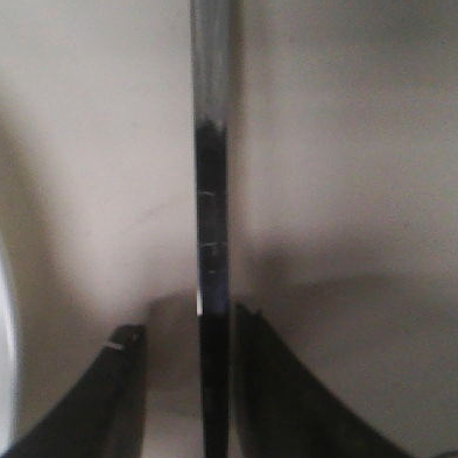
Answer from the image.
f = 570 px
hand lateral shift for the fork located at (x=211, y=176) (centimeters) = right 0.3
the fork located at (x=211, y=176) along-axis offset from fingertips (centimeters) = 2.1
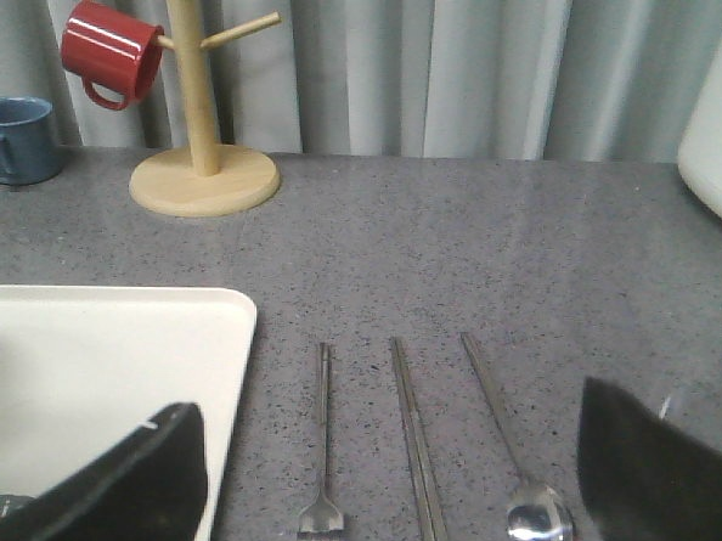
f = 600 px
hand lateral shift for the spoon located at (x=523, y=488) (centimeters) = right 7.4
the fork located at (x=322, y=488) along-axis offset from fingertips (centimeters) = 17.2
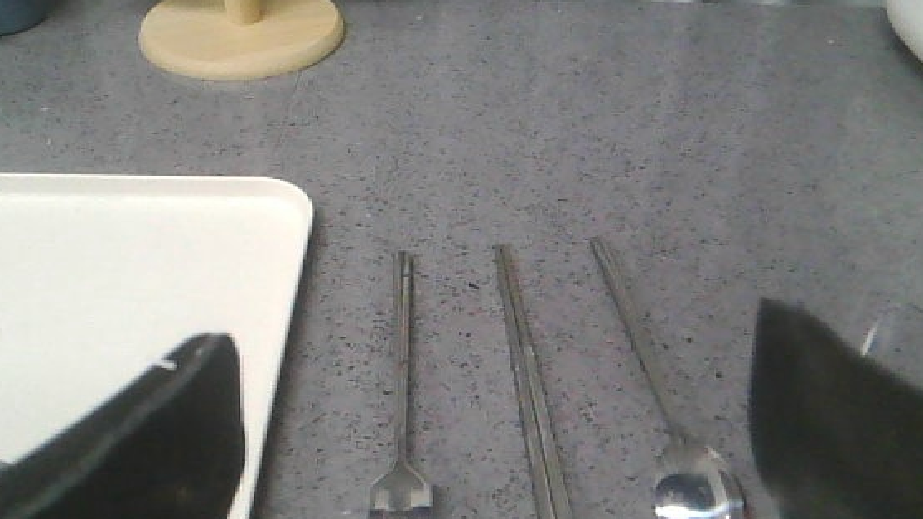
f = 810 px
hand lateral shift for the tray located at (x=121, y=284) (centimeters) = left 18.5
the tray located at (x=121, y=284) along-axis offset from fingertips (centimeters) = 25.8
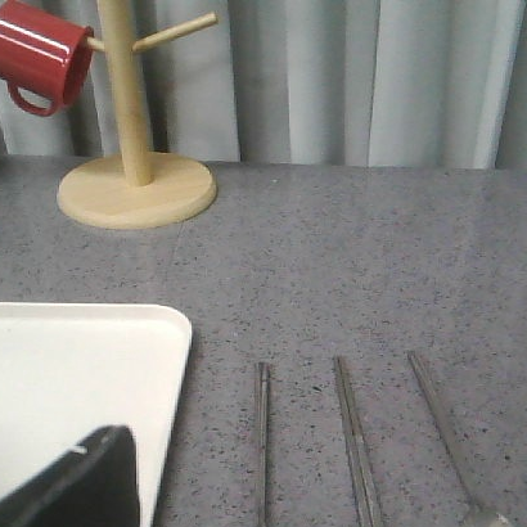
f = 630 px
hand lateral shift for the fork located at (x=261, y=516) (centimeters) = left 3.9
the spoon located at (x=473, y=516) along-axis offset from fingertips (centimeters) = 18.2
